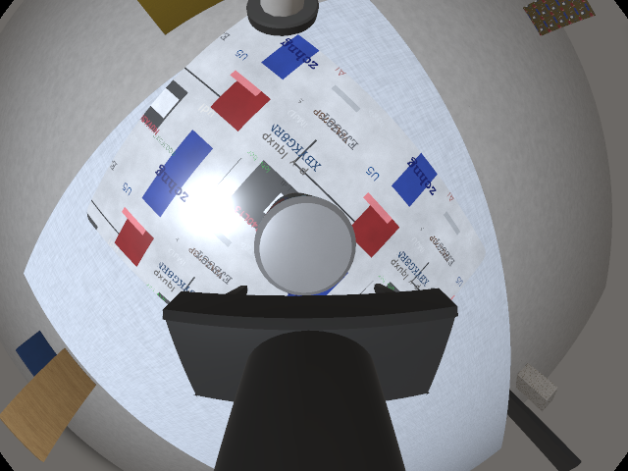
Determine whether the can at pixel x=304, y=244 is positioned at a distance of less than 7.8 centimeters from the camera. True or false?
false

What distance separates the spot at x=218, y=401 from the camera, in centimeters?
30.8 centimeters from the camera.

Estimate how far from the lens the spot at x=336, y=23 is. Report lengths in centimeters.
I'd say 22.0 centimeters.

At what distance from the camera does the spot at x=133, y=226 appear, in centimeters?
Maybe 24.0 centimeters.

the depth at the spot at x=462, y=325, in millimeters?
I'd say 336 millimeters.

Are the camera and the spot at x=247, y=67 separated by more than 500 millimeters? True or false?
false

